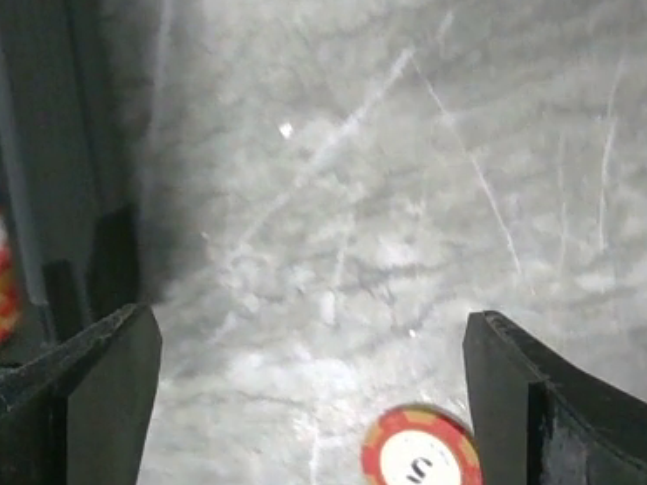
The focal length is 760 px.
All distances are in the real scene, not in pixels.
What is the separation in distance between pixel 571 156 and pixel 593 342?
5.2 cm

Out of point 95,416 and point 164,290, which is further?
point 164,290

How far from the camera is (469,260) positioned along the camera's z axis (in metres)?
0.217

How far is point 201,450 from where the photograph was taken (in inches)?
10.91

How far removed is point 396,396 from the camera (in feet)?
0.778

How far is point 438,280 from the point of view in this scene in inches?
8.75

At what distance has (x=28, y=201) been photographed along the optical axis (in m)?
0.216

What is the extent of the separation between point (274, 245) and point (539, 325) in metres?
0.086

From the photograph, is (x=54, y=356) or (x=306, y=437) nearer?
(x=54, y=356)

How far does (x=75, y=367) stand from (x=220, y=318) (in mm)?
150

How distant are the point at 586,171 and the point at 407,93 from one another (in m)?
0.054

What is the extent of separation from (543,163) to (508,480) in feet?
0.366

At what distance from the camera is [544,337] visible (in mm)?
212

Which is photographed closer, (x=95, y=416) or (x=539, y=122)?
(x=95, y=416)

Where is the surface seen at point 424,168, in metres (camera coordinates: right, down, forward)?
(0.029, -0.021, 0.216)

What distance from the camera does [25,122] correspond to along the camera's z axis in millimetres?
215

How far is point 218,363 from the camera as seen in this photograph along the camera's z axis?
0.264m

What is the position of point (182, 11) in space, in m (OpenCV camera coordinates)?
(-0.045, -0.073, 0.240)

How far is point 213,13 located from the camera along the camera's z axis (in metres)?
0.235

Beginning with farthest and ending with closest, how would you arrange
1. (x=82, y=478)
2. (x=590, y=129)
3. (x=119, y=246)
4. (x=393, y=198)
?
1. (x=119, y=246)
2. (x=393, y=198)
3. (x=590, y=129)
4. (x=82, y=478)

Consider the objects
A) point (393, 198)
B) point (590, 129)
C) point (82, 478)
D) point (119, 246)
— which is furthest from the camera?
point (119, 246)

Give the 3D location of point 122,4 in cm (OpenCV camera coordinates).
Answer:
(-6.6, -7.8, 24.9)

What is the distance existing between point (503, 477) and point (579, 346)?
104 mm
